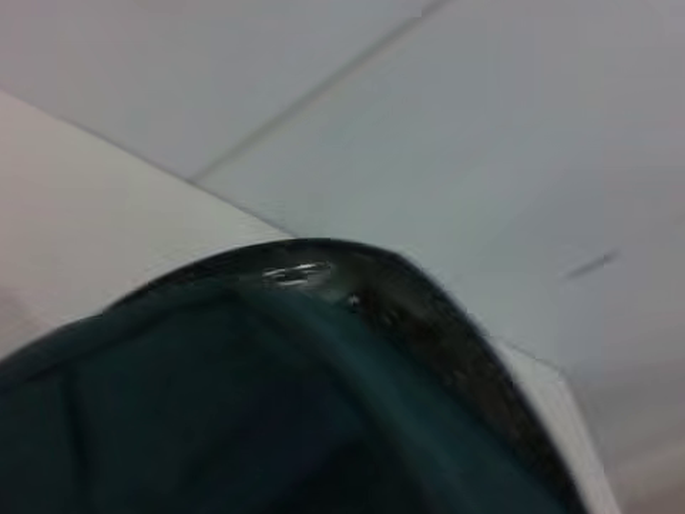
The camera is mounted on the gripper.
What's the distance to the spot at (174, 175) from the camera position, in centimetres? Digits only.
51.7
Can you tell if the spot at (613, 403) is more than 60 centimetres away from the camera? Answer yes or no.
yes
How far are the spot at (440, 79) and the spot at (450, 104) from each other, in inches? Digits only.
1.0
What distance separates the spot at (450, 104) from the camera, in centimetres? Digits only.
51.4
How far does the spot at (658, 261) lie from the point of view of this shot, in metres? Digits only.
0.772
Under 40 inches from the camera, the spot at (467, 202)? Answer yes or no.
yes
